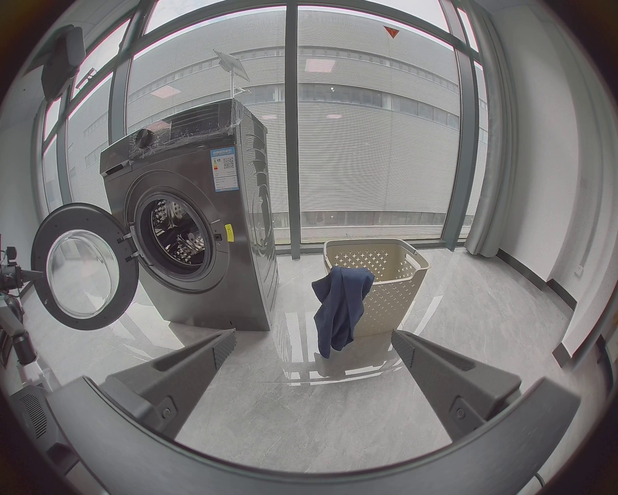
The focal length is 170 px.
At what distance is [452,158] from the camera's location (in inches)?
43.29

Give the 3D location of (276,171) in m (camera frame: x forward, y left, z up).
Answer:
(1.069, 0.224, 0.509)

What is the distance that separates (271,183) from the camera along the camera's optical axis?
110.4 cm

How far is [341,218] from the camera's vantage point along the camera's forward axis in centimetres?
129.5

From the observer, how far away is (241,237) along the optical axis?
18.16 inches

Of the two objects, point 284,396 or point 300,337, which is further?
point 300,337

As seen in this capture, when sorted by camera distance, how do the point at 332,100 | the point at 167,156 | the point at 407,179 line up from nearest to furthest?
the point at 167,156
the point at 332,100
the point at 407,179

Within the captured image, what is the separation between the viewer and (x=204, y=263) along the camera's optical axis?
50.0 cm

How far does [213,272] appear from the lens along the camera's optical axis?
522mm

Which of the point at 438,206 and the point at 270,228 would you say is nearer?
the point at 270,228

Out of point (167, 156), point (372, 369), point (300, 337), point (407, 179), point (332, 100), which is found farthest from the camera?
point (407, 179)

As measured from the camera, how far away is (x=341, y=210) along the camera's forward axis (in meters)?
1.269

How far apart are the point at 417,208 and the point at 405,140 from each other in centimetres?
59.1

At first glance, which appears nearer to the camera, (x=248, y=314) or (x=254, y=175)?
(x=254, y=175)

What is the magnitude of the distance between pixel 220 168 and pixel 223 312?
538mm

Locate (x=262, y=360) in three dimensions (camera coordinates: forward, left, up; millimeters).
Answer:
(560, 183, -447)

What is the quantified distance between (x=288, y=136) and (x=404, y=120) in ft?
2.931

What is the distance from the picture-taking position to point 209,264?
505 mm

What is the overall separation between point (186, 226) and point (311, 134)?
95.0cm

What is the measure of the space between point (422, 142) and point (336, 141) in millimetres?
724

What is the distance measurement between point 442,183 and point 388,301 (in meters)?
1.357

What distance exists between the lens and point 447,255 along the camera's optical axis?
1265 mm

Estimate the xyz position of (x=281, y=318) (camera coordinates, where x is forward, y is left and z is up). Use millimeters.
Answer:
(757, 135, -346)
